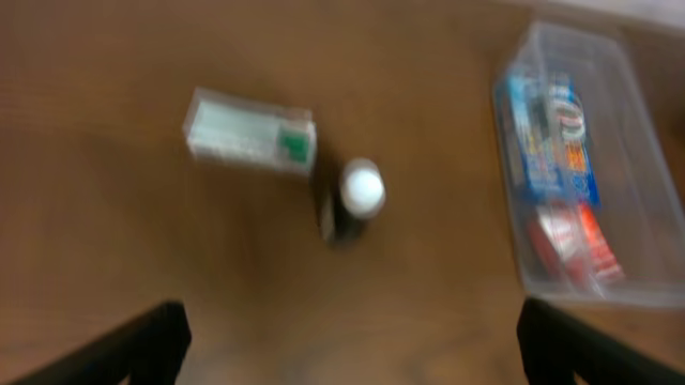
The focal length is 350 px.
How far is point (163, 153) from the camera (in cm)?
35.4
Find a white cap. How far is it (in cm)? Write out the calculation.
Position in the image: (362, 190)
Edges: (340, 188), (383, 188)
Apparent size = 383 - 340 = 43 px
Physical size ≈ 3.3 cm
Distance from the camera = focal length * physical size / apparent size = 350 * 3.3 / 43 = 26.9 cm
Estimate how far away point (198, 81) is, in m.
0.394
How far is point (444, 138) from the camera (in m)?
0.439
